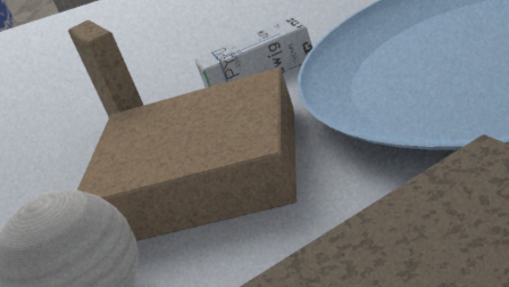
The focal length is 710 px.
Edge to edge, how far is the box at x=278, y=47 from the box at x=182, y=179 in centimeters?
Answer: 3
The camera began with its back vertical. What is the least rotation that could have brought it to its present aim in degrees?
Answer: 28
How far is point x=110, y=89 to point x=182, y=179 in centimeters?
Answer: 9
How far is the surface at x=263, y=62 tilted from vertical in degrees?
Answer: 0
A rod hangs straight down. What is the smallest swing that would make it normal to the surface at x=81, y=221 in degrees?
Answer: 44
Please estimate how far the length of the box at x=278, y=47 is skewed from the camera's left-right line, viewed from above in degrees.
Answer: 17
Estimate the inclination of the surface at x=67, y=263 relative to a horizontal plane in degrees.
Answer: 63
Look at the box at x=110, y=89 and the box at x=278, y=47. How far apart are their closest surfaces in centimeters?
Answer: 3
